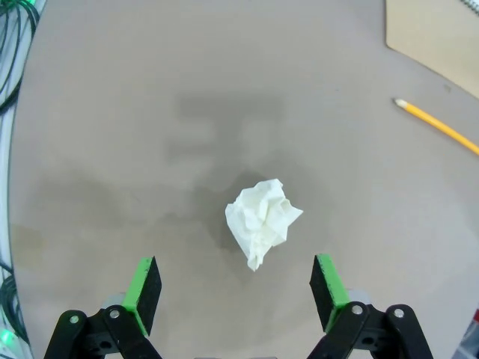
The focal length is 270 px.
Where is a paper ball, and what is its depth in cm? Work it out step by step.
Location: (264, 217)
Edge pixels: (237, 241), (284, 194)
Size in pixels = sqrt((284 - 237)^2 + (241 - 194)^2) = 66 px
True size: about 4.6 cm
Depth = focal length * true size / size in pixels = 270 * 4.6 / 66 = 18.8 cm
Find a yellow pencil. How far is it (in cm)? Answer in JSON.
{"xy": [439, 126], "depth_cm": 21.0}
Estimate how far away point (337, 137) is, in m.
0.21
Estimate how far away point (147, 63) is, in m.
0.19
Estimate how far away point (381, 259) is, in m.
0.23
